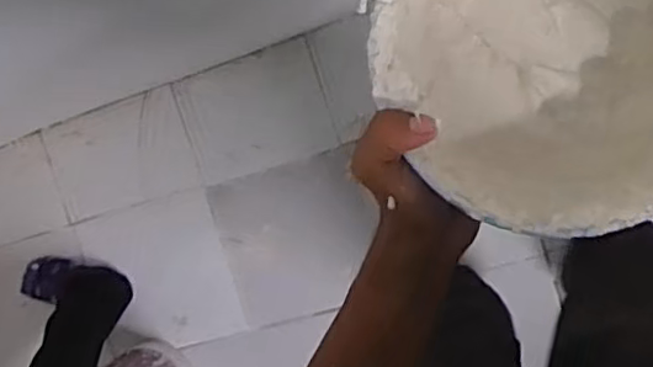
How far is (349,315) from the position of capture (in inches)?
17.54

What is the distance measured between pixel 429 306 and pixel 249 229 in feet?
3.38

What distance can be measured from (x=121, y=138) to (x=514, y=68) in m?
1.13

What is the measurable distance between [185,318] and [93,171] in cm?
33.9

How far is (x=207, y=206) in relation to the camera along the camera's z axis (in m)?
1.45

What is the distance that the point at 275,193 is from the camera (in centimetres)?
142.6

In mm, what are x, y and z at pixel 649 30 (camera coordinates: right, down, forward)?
(179, -85, 397)

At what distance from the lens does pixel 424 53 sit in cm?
43.2

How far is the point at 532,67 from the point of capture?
0.42m

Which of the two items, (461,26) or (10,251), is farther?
(10,251)

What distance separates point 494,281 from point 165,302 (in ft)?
2.11

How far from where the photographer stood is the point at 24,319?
154.3 centimetres

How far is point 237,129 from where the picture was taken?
1.41 meters

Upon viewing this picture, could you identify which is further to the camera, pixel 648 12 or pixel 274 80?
pixel 274 80

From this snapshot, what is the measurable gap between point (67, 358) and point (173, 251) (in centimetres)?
28.3

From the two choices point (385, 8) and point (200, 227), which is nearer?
point (385, 8)

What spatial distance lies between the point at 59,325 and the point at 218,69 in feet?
1.78

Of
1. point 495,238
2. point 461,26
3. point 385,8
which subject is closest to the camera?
point 385,8

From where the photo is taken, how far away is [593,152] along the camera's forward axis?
0.41m

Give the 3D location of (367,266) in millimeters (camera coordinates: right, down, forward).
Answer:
(25, 49, 440)

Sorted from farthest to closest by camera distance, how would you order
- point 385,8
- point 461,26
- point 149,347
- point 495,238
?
1. point 149,347
2. point 495,238
3. point 461,26
4. point 385,8

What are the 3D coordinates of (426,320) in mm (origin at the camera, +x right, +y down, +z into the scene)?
(60, 82, 440)

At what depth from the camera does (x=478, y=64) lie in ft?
1.41
